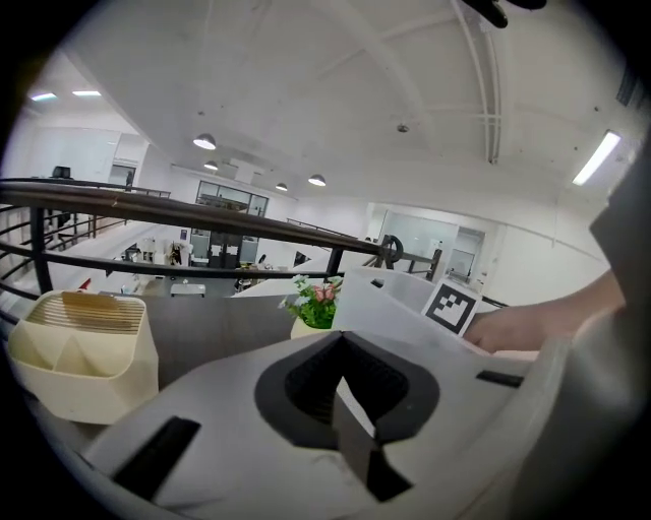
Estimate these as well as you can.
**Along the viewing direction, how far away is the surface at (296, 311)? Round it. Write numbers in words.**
Thirty centimetres.

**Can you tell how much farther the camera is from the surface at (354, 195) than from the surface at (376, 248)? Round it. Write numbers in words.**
Three hundred eight centimetres.

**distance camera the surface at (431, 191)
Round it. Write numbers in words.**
Two hundred eighty-six centimetres.

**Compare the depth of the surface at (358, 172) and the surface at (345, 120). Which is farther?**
The surface at (358, 172).

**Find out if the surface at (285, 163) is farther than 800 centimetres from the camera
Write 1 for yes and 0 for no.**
0

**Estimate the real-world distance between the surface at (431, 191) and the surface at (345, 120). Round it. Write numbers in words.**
Two hundred thirty-seven centimetres.

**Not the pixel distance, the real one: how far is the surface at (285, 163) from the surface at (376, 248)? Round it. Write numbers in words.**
Five hundred fourteen centimetres.

